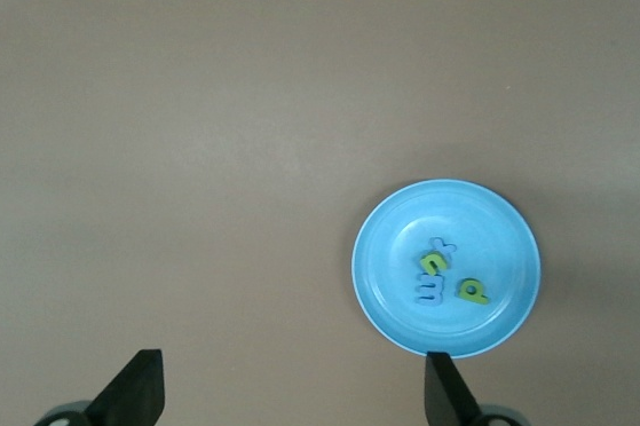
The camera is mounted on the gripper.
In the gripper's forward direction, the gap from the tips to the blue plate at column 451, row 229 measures 33.5 cm.
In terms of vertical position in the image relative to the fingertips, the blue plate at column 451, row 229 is further up.
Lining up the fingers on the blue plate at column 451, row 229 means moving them 15.5 cm right and 1.0 cm up.
